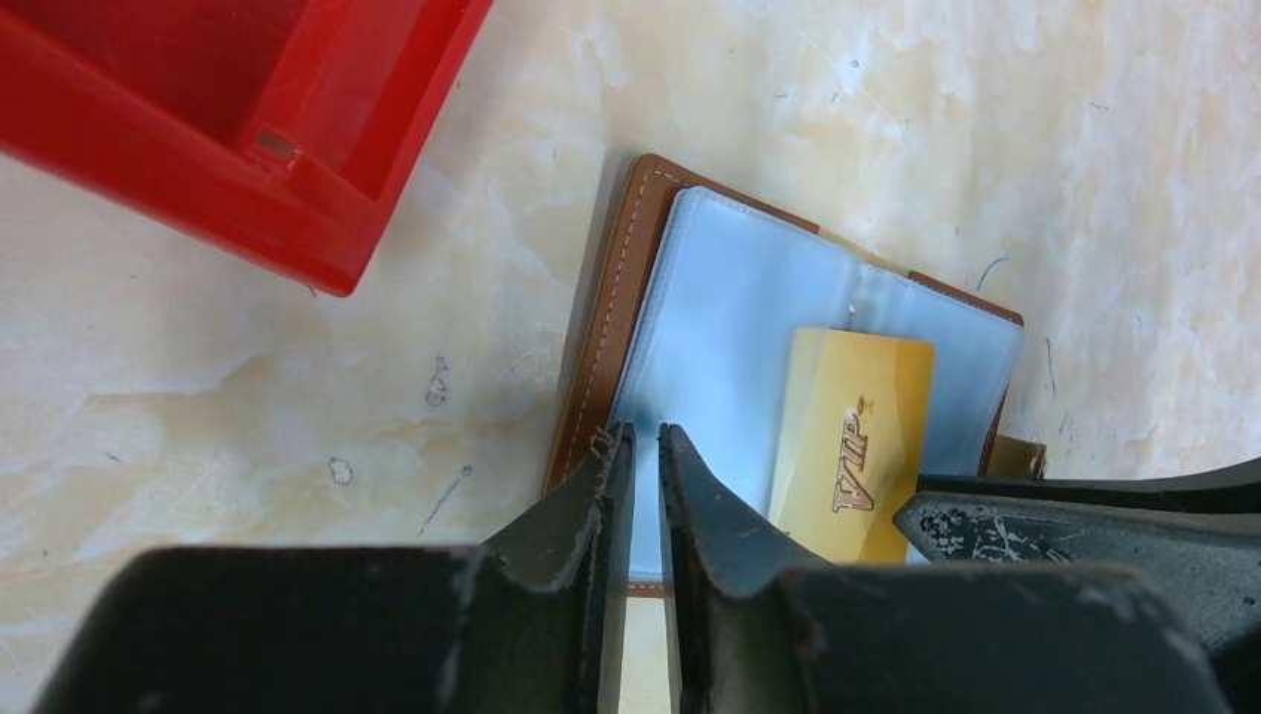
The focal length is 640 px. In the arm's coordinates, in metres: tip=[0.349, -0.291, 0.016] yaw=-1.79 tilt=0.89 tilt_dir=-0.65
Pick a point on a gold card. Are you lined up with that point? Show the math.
Gold card: at (860, 375)
Where the gripper would land if it went straight down: (633, 436)
Gap right in the picture ≈ 0.068 m
Gap up in the picture ≈ 0.012 m
Picture right, in the arm's axes = (cos(yaw), sin(yaw)) = (cos(-1.79), sin(-1.79)) = (-0.217, -0.976)
Picture up, in the arm's axes = (-sin(yaw), cos(yaw)) = (0.976, -0.217)
Move = gap right · picture right + gap up · picture up = 0.068 · (-0.217, -0.976) + 0.012 · (0.976, -0.217) = (-0.003, -0.069) m
New position = tip + move = (0.349, -0.291) + (-0.003, -0.069) = (0.346, -0.360) m
Distance to move = √((-0.003)² + (-0.069)²) = 0.069 m
Lined up (within 0.02 m)? 0.069 ≥ 0.02, so no
